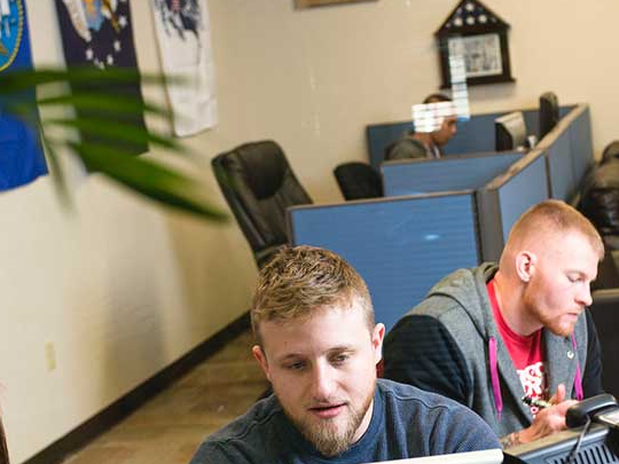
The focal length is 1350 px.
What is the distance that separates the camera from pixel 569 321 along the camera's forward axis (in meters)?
2.69

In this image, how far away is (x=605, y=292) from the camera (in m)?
4.13

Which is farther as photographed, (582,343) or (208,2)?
(208,2)

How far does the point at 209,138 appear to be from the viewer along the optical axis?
22.1 feet

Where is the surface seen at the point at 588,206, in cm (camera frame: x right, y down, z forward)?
(112, -10, 538)

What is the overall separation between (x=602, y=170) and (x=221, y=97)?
207cm

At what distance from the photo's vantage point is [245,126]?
6845mm

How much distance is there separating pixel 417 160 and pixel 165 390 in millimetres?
1904

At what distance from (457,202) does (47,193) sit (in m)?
1.74

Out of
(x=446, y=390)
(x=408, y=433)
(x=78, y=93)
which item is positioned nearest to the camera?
(x=78, y=93)

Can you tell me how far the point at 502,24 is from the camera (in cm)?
673

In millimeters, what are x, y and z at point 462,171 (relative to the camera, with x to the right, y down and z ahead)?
(558, -221, 4914)

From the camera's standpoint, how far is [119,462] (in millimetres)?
5084

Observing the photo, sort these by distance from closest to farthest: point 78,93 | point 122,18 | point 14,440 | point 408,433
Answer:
point 78,93
point 408,433
point 14,440
point 122,18

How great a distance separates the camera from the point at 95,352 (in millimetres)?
5502

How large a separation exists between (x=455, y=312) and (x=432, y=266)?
1.83 m

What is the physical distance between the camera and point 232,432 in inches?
75.3

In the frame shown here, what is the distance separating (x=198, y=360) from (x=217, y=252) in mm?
589

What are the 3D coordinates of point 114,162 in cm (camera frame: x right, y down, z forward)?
(-11, -4, 77)

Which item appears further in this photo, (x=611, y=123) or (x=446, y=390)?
(x=611, y=123)

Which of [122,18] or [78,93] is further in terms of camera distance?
[122,18]

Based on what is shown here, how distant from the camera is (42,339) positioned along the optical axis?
506cm

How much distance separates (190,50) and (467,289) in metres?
4.13
